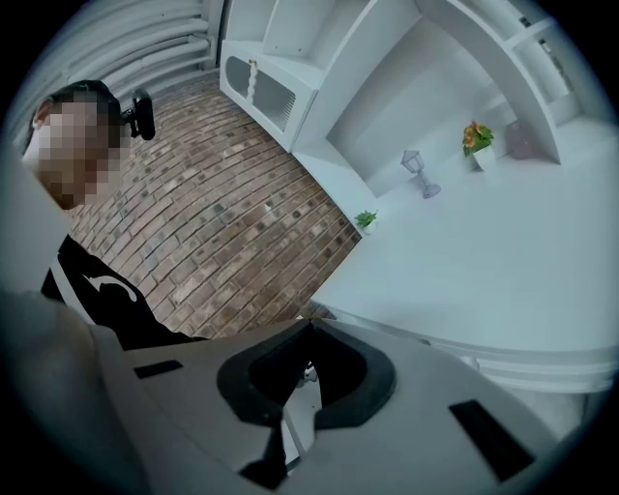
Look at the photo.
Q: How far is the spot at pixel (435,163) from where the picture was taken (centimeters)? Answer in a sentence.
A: The camera is 43.7 cm from the spot at pixel (435,163).
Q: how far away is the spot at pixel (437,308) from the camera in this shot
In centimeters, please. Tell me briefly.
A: Depth: 16.0 cm.
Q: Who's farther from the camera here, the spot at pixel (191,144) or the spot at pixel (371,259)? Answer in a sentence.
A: The more distant is the spot at pixel (191,144).
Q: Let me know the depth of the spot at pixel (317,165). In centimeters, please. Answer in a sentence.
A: The camera is 61.3 cm from the spot at pixel (317,165).
